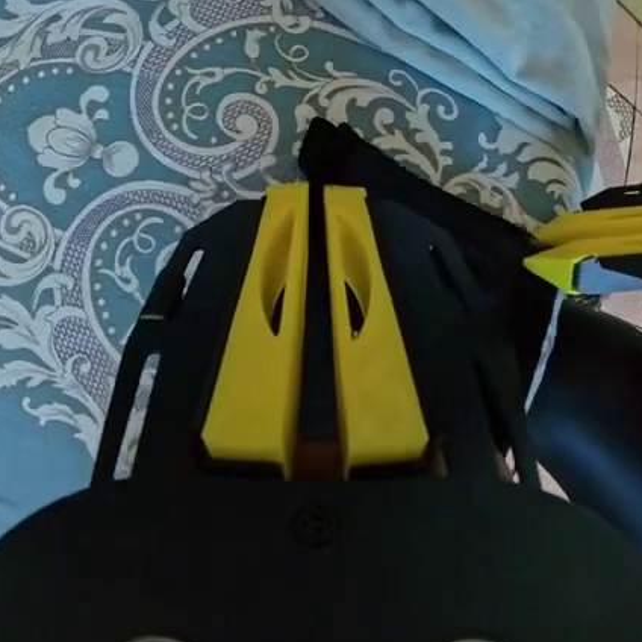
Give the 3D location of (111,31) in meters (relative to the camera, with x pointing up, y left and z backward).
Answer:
(0.187, 0.146, -0.219)

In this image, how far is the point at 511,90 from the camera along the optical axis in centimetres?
27.7

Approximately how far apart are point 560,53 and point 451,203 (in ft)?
0.508

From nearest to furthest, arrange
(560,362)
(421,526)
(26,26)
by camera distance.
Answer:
(421,526)
(26,26)
(560,362)

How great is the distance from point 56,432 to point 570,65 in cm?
47.6

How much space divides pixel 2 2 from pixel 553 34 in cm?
42.7

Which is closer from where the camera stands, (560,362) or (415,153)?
(415,153)

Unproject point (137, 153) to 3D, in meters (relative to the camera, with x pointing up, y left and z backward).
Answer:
(0.103, 0.121, -0.244)

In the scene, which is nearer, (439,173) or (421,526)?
(421,526)

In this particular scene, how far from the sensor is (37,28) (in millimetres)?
204

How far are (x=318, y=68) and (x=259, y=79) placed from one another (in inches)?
1.73

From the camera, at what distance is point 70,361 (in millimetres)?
263

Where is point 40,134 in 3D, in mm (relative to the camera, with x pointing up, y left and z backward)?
(112, 188, -224)

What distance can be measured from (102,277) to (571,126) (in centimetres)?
38.3

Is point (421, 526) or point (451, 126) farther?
point (451, 126)

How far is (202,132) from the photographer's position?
0.826ft

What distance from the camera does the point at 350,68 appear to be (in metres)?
0.266

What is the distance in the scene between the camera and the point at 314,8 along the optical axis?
249mm

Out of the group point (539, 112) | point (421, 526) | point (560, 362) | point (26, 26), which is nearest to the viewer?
point (421, 526)

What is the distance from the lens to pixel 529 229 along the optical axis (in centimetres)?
31.5

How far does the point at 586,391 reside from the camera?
0.377 meters

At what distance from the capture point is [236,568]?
5.3 centimetres

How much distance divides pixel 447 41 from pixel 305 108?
0.120 metres
